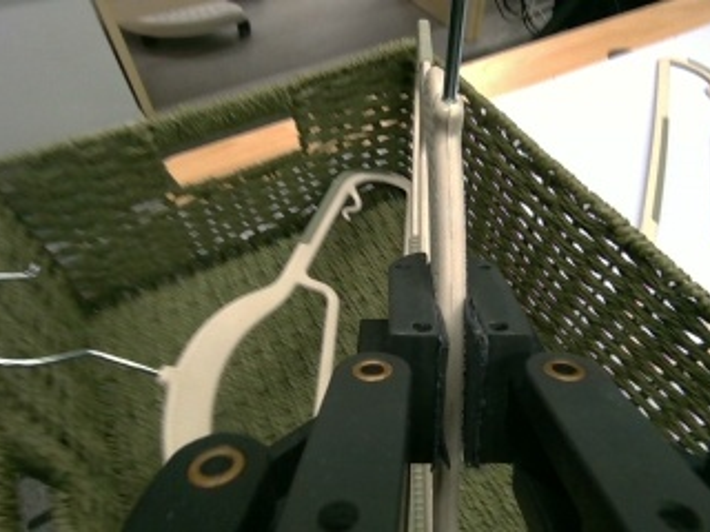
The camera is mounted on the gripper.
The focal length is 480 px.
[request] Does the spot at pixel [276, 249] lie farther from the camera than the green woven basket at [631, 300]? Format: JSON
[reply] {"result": true}
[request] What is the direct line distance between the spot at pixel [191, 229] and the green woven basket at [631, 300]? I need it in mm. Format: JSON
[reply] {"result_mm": 261}
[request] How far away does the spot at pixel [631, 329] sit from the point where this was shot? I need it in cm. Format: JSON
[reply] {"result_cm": 23}
